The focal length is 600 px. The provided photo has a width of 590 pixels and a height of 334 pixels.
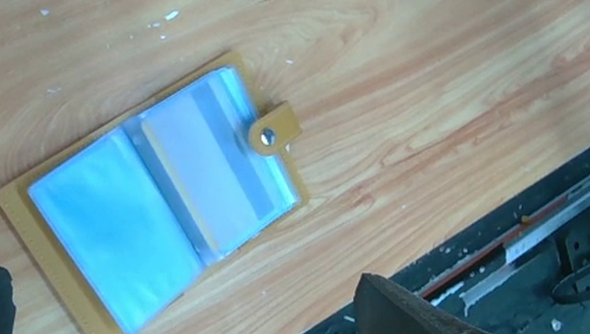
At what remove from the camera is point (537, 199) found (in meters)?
0.50

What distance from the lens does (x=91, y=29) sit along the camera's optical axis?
311 mm

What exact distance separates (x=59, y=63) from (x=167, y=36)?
0.207 feet

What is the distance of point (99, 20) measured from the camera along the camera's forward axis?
314mm

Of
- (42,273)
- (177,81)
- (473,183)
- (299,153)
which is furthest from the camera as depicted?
(473,183)

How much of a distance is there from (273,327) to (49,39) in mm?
215

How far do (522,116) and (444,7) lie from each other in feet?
0.35

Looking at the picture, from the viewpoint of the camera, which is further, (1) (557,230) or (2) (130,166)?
(1) (557,230)

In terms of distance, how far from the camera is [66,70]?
0.999 feet

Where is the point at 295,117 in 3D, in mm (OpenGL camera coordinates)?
(-1, 28, -360)

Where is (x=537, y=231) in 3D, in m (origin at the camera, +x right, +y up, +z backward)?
(0.185, -0.052, -0.502)

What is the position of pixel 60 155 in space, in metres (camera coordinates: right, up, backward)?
(-0.122, 0.007, -0.300)

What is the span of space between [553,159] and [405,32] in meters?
0.17

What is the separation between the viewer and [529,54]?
487mm

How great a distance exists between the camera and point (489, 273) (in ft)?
1.55

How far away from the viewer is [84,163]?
29.7cm

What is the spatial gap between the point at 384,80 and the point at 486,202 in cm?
12.7

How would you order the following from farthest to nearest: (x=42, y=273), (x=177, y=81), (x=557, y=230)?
(x=557, y=230) → (x=177, y=81) → (x=42, y=273)

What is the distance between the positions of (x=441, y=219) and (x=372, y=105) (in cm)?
10.0

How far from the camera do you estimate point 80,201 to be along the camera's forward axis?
11.55 inches

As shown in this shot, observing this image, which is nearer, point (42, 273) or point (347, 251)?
point (42, 273)

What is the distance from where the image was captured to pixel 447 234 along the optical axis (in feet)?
1.47

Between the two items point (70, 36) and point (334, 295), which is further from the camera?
point (334, 295)
